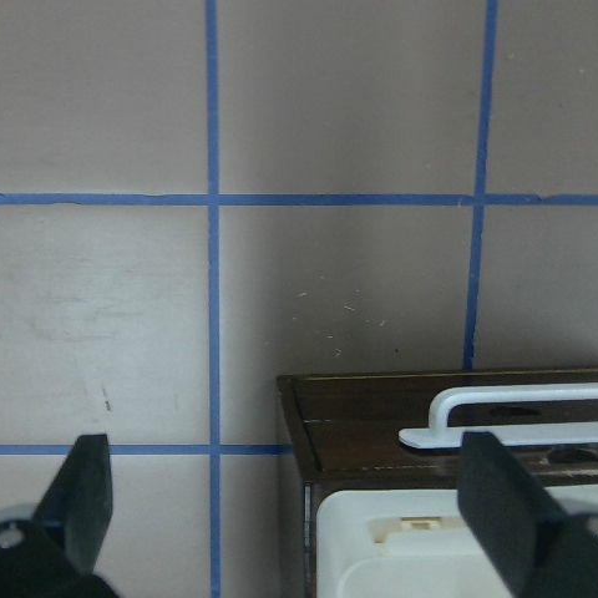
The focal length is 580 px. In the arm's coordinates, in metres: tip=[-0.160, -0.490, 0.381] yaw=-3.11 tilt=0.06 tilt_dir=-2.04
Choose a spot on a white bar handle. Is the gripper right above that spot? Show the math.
White bar handle: pixel (516, 435)
Where the gripper would land: (253, 276)
Gap right in the image ~ 0.171 m
Gap up in the image ~ -0.091 m
Image right, in the arm's axes = (cos(yaw), sin(yaw)) = (cos(-3.11), sin(-3.11)) = (-1.000, -0.032)
Image up, in the arm's axes = (-sin(yaw), cos(yaw)) = (0.032, -1.000)
Move = gap right * image right + gap up * image up = 0.171 * (-1.000, -0.032) + (-0.091) * (0.032, -1.000) = (-0.174, 0.086) m
New position = tip + move = (-0.160, -0.490) + (-0.174, 0.086) = (-0.334, -0.404) m
Distance to move = sqrt((-0.174)**2 + 0.086**2) = 0.194 m
Lined up (within 0.02 m)? 0.194 >= 0.02, so no
